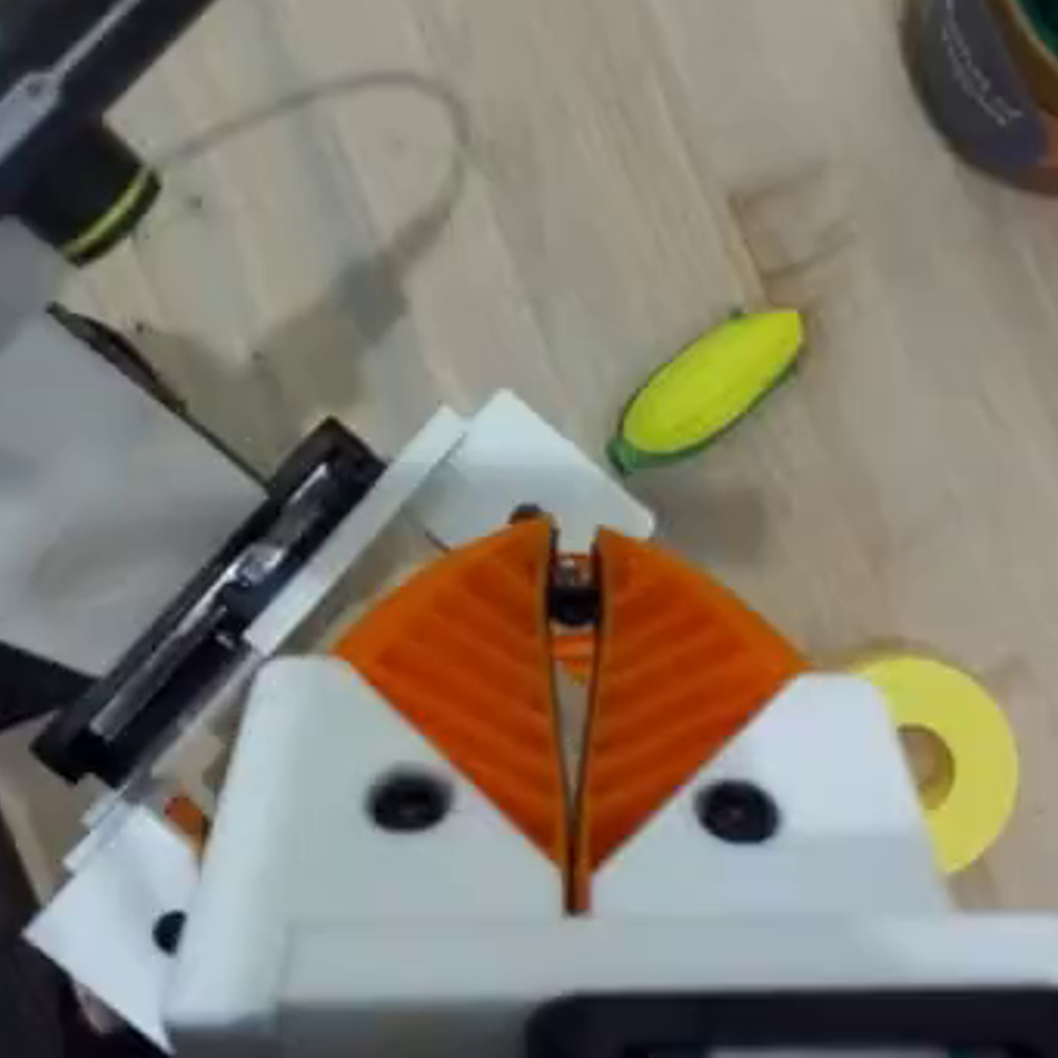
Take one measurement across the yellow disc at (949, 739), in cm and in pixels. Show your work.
Actual size ≈ 8.0 cm
Edge pixels: (913, 656), (994, 840)
Apparent size = √((994 - 913)² + (840 - 656)²) = 201 px
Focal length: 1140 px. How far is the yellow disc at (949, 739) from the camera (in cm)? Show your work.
Depth = focal length × actual size / apparent size = 1140 × 8.0 / 201 = 45.4 cm
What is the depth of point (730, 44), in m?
0.457
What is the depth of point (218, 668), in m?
0.272
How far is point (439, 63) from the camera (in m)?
0.450
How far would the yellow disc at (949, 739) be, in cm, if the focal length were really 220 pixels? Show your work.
Depth = focal length × actual size / apparent size = 220 × 8.0 / 201 = 8.8 cm
